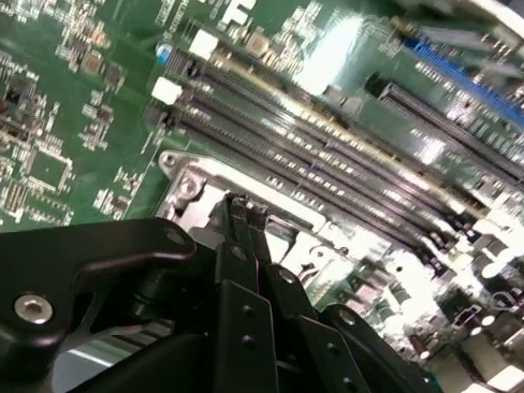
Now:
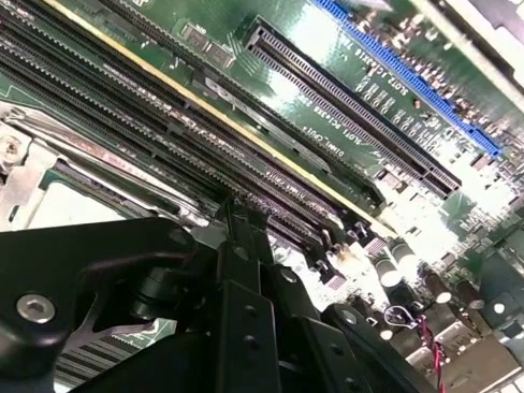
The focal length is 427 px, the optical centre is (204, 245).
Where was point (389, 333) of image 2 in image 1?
[490, 318]
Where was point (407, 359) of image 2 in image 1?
[508, 341]
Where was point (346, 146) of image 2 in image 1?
[449, 165]
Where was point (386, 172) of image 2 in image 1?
[482, 182]
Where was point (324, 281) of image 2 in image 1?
[439, 276]
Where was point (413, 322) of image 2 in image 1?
[515, 306]
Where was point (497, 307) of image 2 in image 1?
out of view
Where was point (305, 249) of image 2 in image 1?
[416, 251]
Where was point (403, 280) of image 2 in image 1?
[499, 272]
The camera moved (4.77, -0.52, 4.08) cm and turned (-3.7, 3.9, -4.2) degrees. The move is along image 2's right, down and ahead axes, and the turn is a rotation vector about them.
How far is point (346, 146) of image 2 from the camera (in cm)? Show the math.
Match in image 1: (449, 165)
Lens distortion: small
With the camera's turn undone = (449, 165) rotated by (3.7, -3.9, 4.2) degrees = (421, 156)
Disparity in x = 421 - 346 = 75 px
Pixels from centre = 421 - 204 = 217 px
Depth = (focal length · move right - pixels from centre · move ahead) / disparity = (427 · 4.77 - 217 · 4.08) / 75 = (2036.79 - 885.36) / 75 = 1151.43 / 75 = 15.4 cm
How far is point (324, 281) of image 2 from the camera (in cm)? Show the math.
Match in image 1: (439, 276)
Lens distortion: small
With the camera's turn undone = (439, 276) rotated by (3.7, -3.9, 4.2) degrees = (400, 263)
Disparity in x = 400 - 324 = 76 px
Pixels from centre = 400 - 204 = 196 px
Depth = (focal length · move right - pixels from centre · move ahead) / disparity = (427 · 4.77 - 196 · 4.08) / 76 = (2036.79 - 799.68) / 76 = 1237.11 / 76 = 16.3 cm
